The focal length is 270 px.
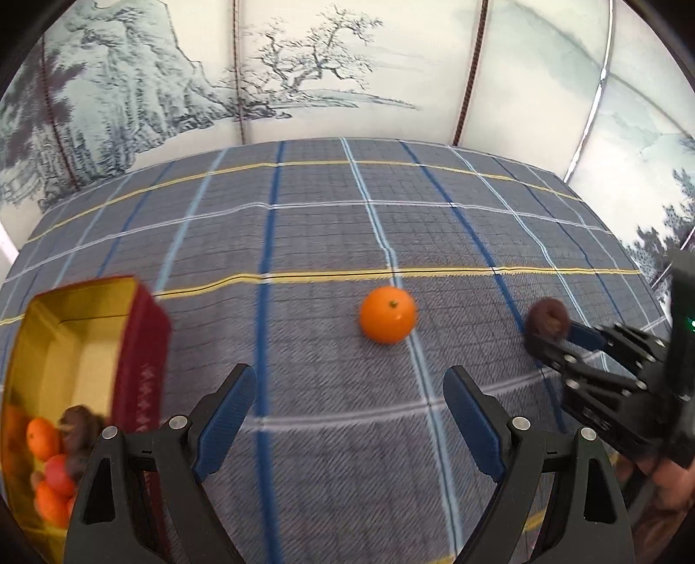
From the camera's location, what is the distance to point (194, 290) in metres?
0.194

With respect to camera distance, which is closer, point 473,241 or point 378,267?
point 378,267

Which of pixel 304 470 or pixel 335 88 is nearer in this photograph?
pixel 304 470

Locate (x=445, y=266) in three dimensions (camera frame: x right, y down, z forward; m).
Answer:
(0.087, -0.025, 0.228)

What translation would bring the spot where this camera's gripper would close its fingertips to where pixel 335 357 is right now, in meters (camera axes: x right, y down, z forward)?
(-0.008, 0.007, 0.039)

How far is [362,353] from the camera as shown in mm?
173

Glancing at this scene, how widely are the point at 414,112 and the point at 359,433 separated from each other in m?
0.603

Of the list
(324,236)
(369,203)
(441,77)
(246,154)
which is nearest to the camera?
(324,236)

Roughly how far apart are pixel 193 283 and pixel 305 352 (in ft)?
0.381

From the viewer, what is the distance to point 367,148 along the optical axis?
1.265ft

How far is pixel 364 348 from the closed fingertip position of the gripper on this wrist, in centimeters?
4.6

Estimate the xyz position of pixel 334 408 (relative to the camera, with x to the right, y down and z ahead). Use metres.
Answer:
(-0.008, 0.069, 0.150)

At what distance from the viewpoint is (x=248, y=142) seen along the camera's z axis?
0.490 meters

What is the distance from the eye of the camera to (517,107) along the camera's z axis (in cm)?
44.7

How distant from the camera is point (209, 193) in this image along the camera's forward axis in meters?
0.286

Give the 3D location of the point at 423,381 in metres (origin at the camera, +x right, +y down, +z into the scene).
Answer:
(0.049, 0.057, 0.163)

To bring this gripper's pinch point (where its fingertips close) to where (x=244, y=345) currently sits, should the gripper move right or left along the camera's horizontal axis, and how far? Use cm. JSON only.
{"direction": "left", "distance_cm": 6.9}

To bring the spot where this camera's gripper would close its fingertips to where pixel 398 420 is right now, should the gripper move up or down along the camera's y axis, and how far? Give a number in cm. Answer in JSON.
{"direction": "down", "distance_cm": 4.2}

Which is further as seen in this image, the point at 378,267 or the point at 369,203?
the point at 369,203

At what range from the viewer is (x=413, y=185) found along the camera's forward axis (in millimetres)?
316

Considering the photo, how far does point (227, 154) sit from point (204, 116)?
0.610ft

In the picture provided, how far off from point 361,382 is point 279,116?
544mm

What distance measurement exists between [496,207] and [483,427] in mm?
329

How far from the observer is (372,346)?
0.177 metres

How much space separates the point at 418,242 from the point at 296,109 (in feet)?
1.407

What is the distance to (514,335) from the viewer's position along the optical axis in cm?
18.7

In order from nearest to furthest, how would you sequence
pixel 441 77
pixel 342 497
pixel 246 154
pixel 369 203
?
pixel 342 497
pixel 369 203
pixel 246 154
pixel 441 77
